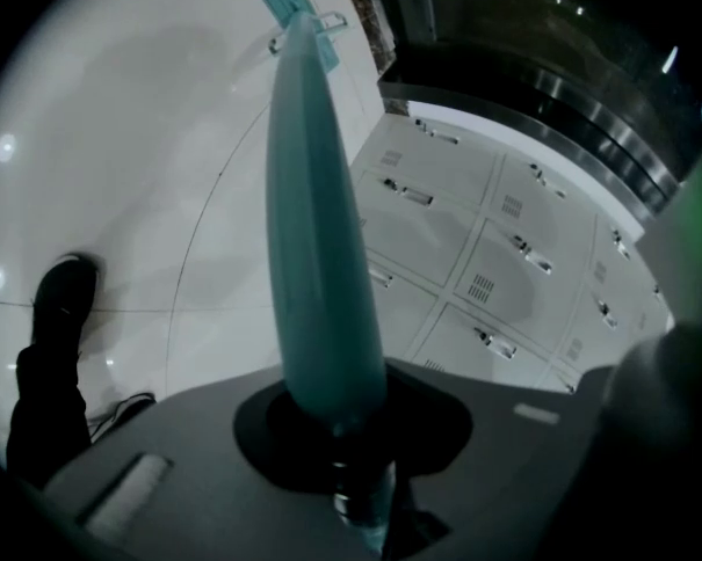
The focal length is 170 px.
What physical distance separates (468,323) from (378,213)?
425mm

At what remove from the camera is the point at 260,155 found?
0.318 metres

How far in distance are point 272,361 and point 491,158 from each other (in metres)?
1.259

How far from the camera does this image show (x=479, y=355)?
16.30 inches

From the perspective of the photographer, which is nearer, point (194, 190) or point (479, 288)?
point (194, 190)

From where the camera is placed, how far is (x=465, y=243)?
1.474ft

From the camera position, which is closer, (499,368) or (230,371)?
(499,368)

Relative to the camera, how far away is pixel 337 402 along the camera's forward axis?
0.067 meters

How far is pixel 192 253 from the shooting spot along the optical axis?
288 mm

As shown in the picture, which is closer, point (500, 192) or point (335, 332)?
point (335, 332)

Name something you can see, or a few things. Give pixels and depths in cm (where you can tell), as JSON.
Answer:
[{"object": "pale tiled floor", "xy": [123, 157]}, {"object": "dark shoe", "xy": [66, 297]}, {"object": "flat mop", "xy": [319, 239], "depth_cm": 7.4}]

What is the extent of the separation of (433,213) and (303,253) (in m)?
0.526

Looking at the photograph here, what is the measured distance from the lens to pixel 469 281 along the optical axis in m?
0.441

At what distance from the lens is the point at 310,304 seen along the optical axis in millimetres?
71

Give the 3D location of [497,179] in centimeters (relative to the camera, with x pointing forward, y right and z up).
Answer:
(41.8, 46.9, 32.1)

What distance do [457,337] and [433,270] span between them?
204 mm

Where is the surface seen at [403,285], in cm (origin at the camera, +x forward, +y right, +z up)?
(50.1, 15.3, -1.5)

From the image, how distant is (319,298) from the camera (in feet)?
0.234
